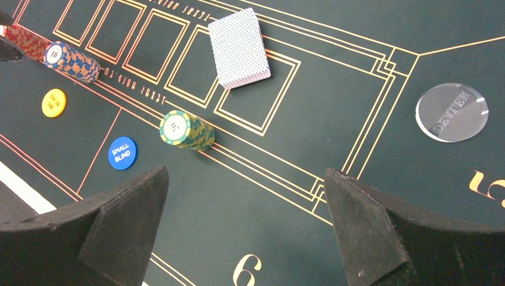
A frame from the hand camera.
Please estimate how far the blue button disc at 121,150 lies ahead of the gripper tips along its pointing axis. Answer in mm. It's 154mm.
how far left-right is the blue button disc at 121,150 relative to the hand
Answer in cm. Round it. Just about 19cm to the left.
